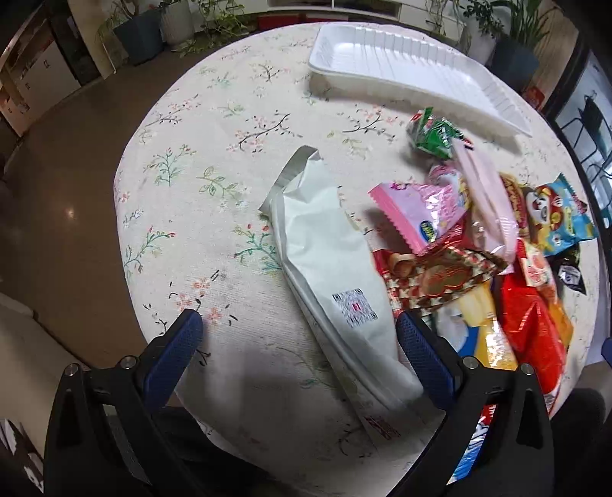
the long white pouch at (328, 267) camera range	12 centimeters.
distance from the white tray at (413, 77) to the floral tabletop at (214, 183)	30 centimeters.
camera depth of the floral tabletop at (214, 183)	17 centimeters.
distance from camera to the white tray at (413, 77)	24 centimeters.
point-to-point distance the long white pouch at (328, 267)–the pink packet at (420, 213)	7 centimeters.
